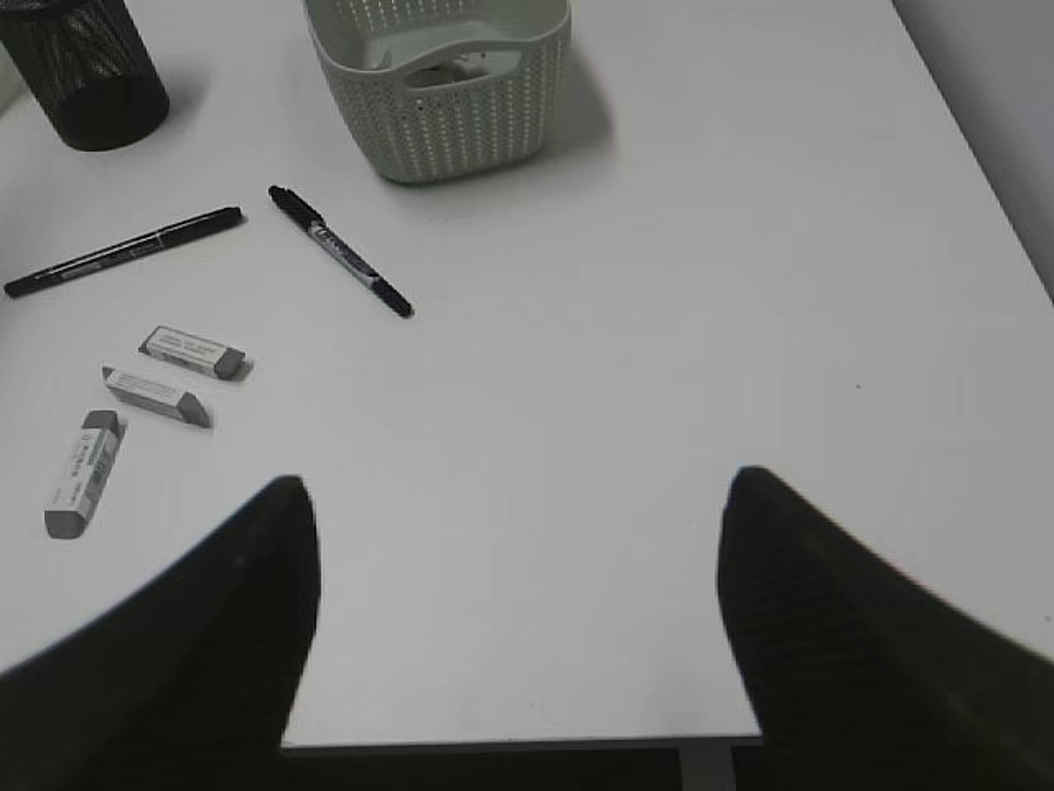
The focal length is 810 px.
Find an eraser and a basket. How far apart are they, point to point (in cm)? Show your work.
Eraser: pixel (137, 391), depth ≈ 41.3 cm
Basket: pixel (445, 86), depth ≈ 45.2 cm
Gap across the image ≈ 22.7 cm
Depth gap = 45.2 − 41.3 = 3.9 cm
Distance = √(gap across the image² + depth gap²) = √(22.7² + 3.9²) = 23.0 cm
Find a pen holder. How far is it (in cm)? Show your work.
Pixel: (78, 53)
Edge pixels: (30, 88), (139, 37)
Span in pixels = √((139 − 30)² + (88 − 37)²) = 120 px
Actual span ≈ 7.6 cm
Distance = focal length × actual span ÷ span in pixels = 810 × 7.6 ÷ 120 = 51.3 cm
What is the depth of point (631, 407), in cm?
40.7
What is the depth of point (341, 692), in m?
0.334
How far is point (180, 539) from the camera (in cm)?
38.0
